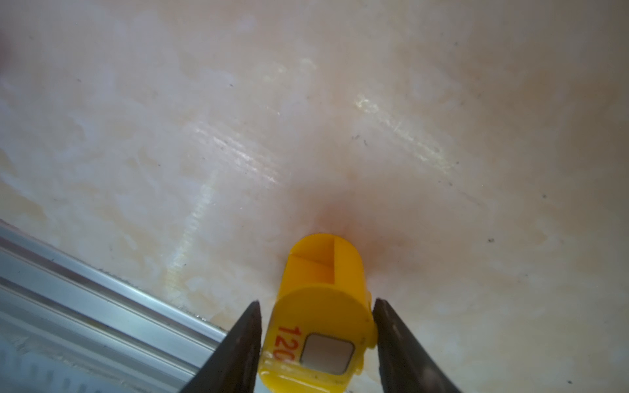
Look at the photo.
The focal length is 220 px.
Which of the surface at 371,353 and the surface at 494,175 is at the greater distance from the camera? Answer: surface at 371,353
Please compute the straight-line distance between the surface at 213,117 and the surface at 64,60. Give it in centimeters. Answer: 6.0
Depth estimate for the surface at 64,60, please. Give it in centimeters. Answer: 8.6
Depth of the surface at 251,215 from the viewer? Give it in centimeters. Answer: 10.4
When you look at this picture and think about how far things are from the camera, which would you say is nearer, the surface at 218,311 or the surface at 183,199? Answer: surface at 183,199
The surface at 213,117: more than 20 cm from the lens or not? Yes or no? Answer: No
